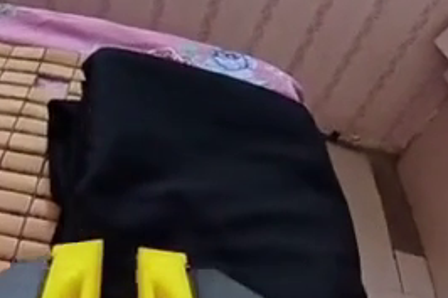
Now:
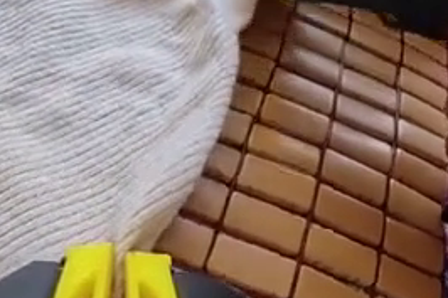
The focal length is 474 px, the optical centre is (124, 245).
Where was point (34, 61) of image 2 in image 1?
out of view
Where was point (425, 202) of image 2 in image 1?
out of view
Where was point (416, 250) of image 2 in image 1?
out of view
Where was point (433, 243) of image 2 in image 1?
out of view
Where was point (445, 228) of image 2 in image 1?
out of view
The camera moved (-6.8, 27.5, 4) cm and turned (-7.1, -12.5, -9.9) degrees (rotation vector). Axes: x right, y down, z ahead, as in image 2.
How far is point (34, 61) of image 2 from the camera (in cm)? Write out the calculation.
Match in image 1: out of view, so can't triangulate
Depth by eye ≈ 23.9 cm
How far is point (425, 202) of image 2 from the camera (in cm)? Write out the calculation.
Match in image 1: out of view, so can't triangulate
Depth by eye ≈ 24.8 cm
